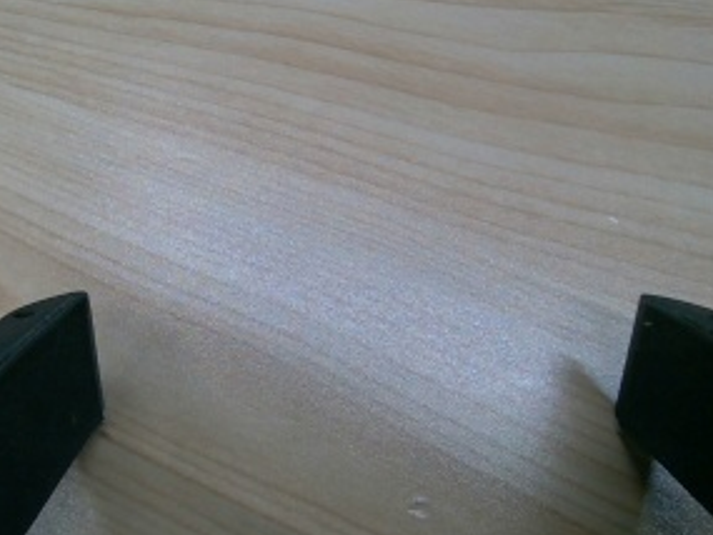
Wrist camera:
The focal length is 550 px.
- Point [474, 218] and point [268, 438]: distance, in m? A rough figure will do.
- I'd say 0.06 m.
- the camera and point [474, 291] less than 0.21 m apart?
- yes
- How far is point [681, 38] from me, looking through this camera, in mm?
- About 147 mm.
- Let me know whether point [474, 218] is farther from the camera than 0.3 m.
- no
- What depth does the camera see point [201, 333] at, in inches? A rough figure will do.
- Point [201, 333] sits about 4 in away.
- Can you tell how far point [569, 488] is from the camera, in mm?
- Roughly 93 mm from the viewpoint.
